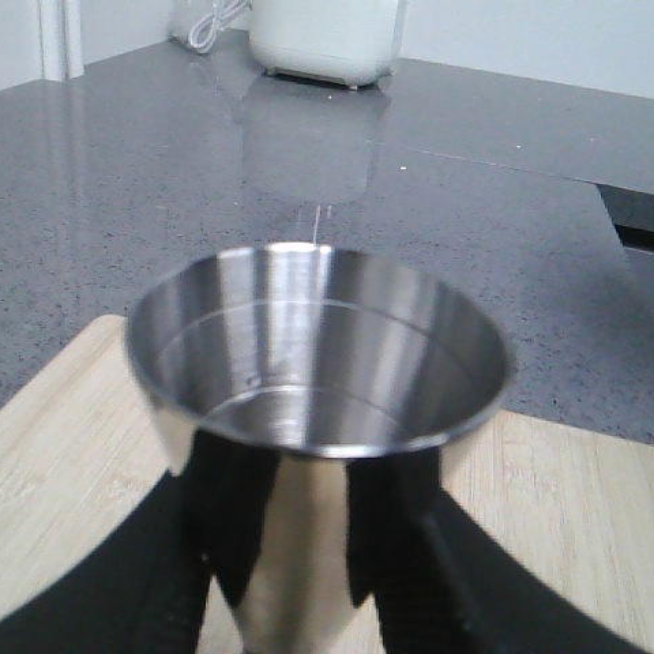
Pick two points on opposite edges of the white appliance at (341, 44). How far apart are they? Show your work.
True size ≈ 21.0 cm
Edges: (251, 44), (399, 44)
Size in the image = 399 - 251 = 148 px
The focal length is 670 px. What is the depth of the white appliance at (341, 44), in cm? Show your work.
Depth = focal length · true size / size in the image = 670 · 21.0 / 148 = 95.1 cm
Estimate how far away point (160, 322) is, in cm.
9.0
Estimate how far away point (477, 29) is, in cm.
118.6
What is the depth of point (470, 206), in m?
0.60
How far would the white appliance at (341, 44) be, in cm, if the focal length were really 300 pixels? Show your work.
Depth = focal length · true size / size in the image = 300 · 21.0 / 148 = 42.6 cm
